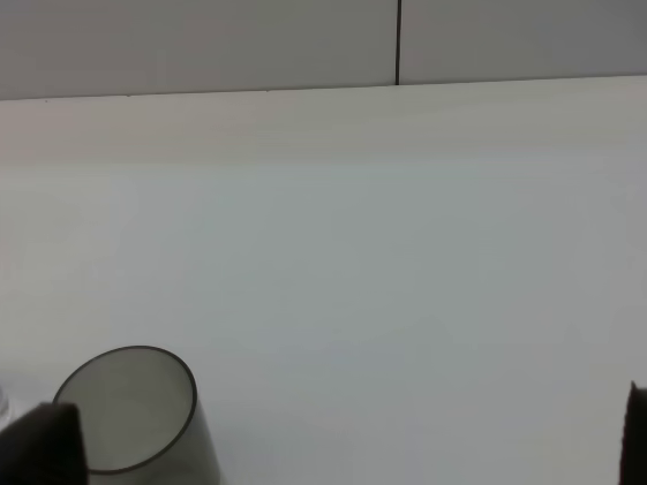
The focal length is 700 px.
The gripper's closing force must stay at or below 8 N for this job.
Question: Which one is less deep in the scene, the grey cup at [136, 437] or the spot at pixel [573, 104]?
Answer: The closer one is the grey cup at [136, 437].

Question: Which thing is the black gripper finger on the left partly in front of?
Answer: The left gripper finger is partly in front of the grey cup.

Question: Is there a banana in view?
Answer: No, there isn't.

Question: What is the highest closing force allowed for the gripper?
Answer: The highest closing force allowed is 8 N.

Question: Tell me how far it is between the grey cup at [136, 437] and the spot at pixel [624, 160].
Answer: I'd say 44.6 cm.

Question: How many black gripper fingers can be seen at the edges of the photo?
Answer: Two.

